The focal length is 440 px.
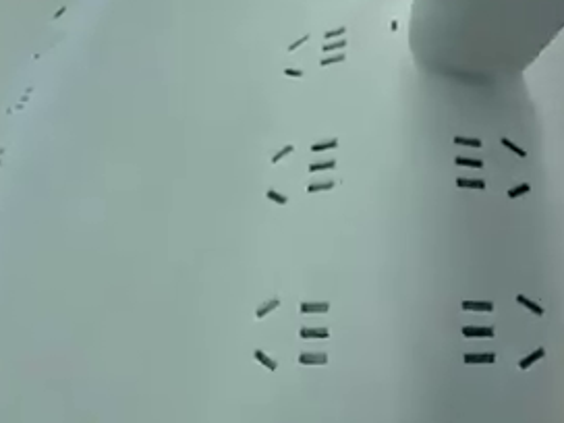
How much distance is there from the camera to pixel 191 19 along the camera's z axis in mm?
211

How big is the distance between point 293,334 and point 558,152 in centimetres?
11.1

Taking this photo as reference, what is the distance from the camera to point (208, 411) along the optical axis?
135 mm

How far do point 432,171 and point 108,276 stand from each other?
129 millimetres

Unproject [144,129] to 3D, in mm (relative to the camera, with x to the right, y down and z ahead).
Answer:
(-63, -37, 189)

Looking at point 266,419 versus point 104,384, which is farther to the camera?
point 104,384

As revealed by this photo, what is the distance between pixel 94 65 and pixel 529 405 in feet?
0.829

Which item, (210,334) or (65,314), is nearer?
(210,334)

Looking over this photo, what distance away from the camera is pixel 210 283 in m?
0.151

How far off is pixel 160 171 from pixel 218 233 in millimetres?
42

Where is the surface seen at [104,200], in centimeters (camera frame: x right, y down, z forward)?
(-7.8, -0.7, 18.2)

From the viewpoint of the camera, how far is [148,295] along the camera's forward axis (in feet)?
0.517

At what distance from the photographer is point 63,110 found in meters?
0.217

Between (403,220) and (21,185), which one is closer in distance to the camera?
(403,220)

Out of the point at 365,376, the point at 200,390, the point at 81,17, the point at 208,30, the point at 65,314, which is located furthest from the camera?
the point at 81,17

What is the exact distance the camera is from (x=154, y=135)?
18.6 centimetres

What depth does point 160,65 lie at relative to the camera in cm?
20.3

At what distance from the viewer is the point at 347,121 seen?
0.127 metres

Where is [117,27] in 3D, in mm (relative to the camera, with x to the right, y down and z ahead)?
(-102, -107, 231)

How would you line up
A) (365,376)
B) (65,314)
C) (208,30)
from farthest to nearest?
1. (208,30)
2. (65,314)
3. (365,376)

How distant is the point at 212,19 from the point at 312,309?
16.0 centimetres

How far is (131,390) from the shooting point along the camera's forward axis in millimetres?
147

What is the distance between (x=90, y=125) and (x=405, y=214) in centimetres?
16.7
